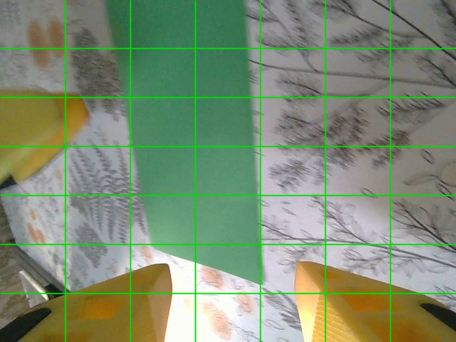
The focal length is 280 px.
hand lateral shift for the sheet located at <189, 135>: Left: 2.4 centimetres
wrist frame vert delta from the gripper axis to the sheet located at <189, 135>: Up: 2.2 centimetres
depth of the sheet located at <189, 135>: 16.1 centimetres
